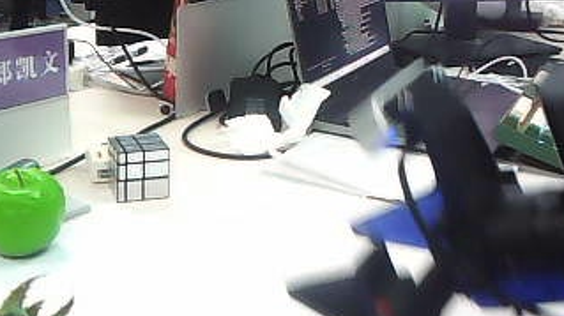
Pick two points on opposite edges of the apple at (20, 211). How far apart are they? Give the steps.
True span ≈ 8.0 cm
Endpoints: (20, 168), (20, 256)
Apparent span = 256 - 168 = 88 px
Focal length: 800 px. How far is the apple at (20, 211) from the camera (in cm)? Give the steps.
Distance = focal length * true span / apparent span = 800 * 8.0 / 88 = 72.7 cm
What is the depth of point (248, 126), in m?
1.045
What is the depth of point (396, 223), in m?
0.479
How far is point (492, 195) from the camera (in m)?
0.403
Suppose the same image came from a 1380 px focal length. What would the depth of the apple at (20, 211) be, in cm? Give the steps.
Distance = focal length * true span / apparent span = 1380 * 8.0 / 88 = 125.5 cm
